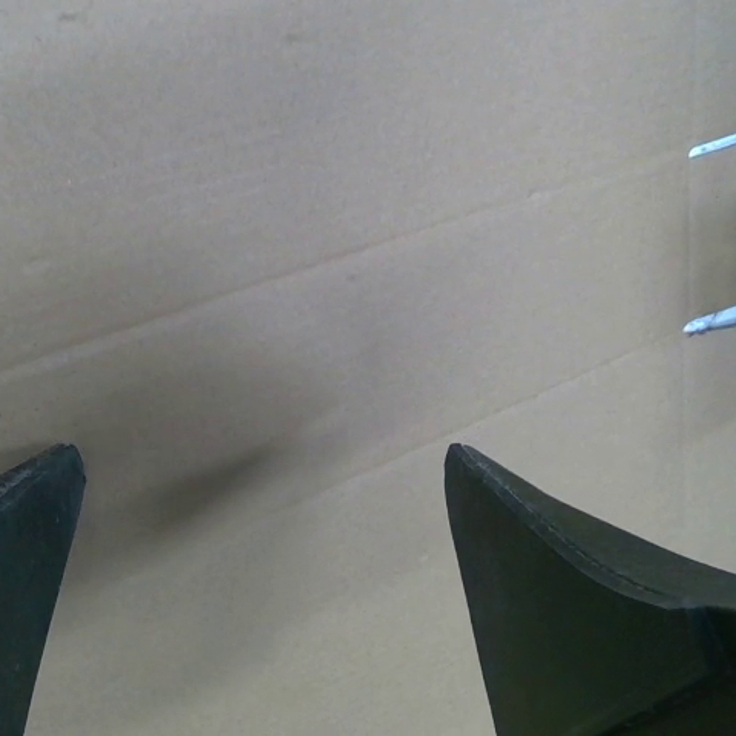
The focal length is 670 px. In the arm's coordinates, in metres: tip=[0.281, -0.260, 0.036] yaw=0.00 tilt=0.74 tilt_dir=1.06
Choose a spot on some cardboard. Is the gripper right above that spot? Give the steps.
Cardboard: pixel (256, 244)
Spot straight below the gripper: (229, 432)
Offset right in the picture ≈ 0.007 m
Offset up in the picture ≈ 0.046 m
Picture right, in the arm's axes = (cos(yaw), sin(yaw)) = (cos(0.00), sin(0.00)) = (1.000, 0.000)
Picture up, in the arm's axes = (-sin(yaw), cos(yaw)) = (0.000, 1.000)
Move = offset right × picture right + offset up × picture up = 0.007 × (1.000, 0.000) + 0.046 × (0.000, 1.000) = (0.007, 0.046) m
New position = tip + move = (0.281, -0.260) + (0.007, 0.046) = (0.288, -0.214) m
Length of the move = √(0.007² + 0.046²) = 0.047 m
Lined up (within 0.02 m)? 0.047 ≥ 0.02, so no
